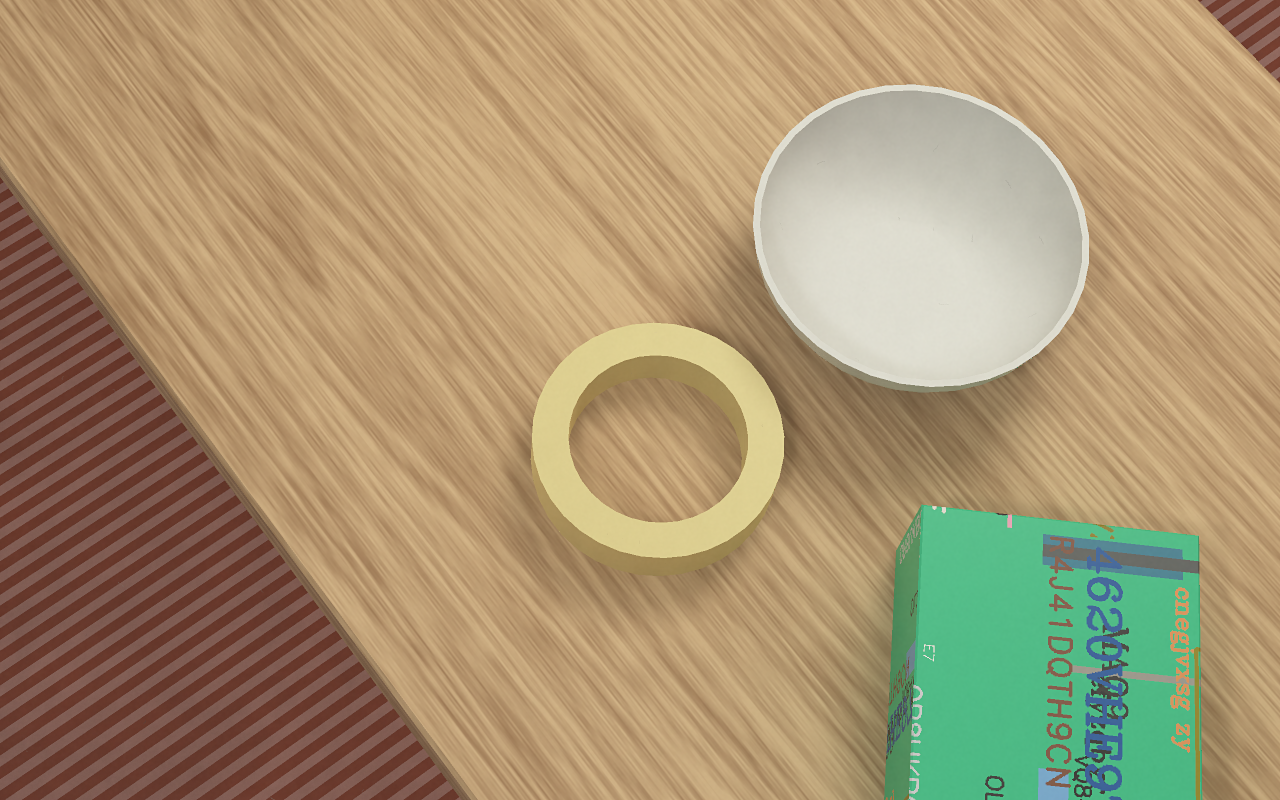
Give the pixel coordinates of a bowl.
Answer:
(920,238)

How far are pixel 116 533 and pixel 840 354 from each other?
786 millimetres

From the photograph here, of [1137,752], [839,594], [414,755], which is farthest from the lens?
[414,755]

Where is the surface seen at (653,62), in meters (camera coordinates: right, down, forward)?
(0.006, -0.158, 0.985)

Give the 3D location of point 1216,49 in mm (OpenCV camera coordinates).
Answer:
(277, -168, 1009)

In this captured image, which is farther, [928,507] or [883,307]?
[883,307]

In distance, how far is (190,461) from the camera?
5.023ft

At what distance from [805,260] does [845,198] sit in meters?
0.04

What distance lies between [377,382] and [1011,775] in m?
0.32

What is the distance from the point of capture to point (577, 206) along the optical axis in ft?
3.12

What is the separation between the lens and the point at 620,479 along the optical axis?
902 millimetres

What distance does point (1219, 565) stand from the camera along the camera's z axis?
90.6 cm

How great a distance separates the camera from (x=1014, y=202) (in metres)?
0.94

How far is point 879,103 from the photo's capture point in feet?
3.07

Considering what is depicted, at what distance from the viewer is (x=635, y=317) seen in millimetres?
933

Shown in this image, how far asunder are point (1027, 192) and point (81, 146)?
0.43 m

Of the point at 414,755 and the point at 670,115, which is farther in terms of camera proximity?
the point at 414,755

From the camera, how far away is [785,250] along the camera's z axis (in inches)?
36.67
